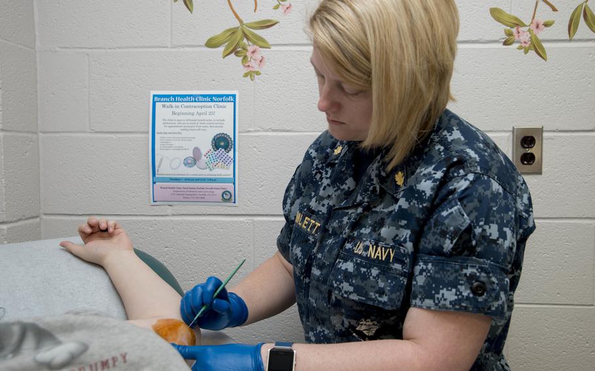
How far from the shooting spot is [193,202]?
155cm

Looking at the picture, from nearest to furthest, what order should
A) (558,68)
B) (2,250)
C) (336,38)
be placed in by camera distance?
1. (336,38)
2. (2,250)
3. (558,68)

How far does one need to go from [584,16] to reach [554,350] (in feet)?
3.51

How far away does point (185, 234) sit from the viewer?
156 centimetres

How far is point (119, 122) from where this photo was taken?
1.55 m

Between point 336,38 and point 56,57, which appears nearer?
point 336,38

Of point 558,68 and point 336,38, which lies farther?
point 558,68

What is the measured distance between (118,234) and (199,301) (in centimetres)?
39

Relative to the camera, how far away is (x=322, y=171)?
1.14 metres

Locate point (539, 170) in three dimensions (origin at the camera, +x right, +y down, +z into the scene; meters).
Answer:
(0.77, -0.05, 1.45)

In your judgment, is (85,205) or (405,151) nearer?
(405,151)

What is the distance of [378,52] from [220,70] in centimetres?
82

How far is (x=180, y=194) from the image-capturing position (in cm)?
154

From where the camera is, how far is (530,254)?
1.47 metres

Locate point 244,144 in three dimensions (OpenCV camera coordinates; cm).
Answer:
(-18, -14, 152)

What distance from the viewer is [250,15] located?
148cm

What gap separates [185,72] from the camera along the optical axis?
1.51 meters

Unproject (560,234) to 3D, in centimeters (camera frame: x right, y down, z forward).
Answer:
(84, 16, 146)

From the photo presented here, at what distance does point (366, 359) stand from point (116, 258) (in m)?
0.67

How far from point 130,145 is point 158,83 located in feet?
0.76

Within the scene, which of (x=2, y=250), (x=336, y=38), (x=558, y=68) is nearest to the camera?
(x=336, y=38)

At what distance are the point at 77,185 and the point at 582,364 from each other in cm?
180

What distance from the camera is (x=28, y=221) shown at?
1539mm
